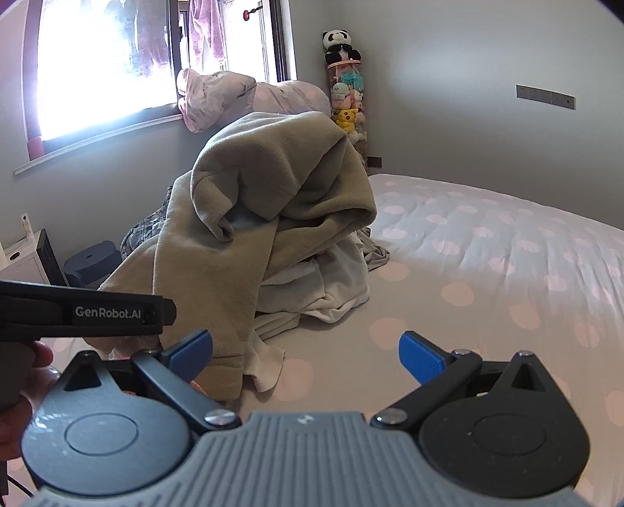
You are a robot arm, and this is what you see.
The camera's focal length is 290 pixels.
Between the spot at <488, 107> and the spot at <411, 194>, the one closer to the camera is the spot at <411, 194>.
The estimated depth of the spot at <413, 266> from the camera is 592 mm.
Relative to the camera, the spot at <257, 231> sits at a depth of 479 mm.
